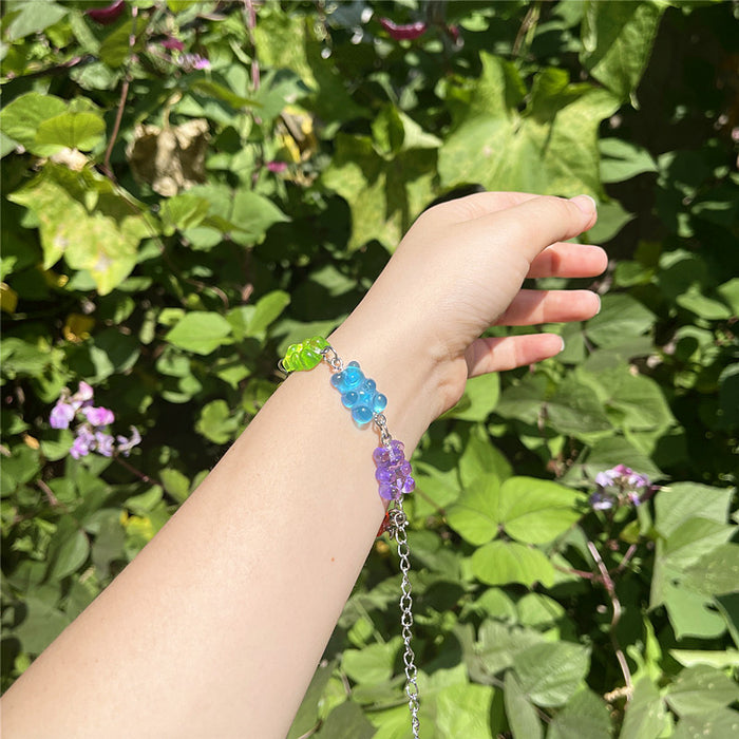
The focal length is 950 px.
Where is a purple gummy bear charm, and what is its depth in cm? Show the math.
Location: (393, 471)
Edge pixels: (390, 441), (398, 499)
Apparent span = √((398 − 390)² + (499 − 441)²) = 59 px
Real span ≈ 2.0 cm
Distance = focal length × real span / apparent span = 950 × 2.0 / 59 = 32.2 cm
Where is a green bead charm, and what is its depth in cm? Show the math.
Location: (304, 355)
Edge pixels: (283, 367), (326, 341)
Apparent span = √((326 − 283)² + (367 − 341)²) = 50 px
Real span ≈ 1.8 cm
Distance = focal length × real span / apparent span = 950 × 1.8 / 50 = 34.2 cm
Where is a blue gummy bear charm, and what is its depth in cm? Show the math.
Location: (359, 394)
Edge pixels: (342, 370), (373, 416)
Apparent span = √((373 − 342)² + (416 − 370)²) = 55 px
Real span ≈ 1.9 cm
Distance = focal length × real span / apparent span = 950 × 1.9 / 55 = 32.8 cm
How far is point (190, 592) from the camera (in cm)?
28.7
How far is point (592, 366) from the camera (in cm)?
44.3
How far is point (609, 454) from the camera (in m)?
0.41
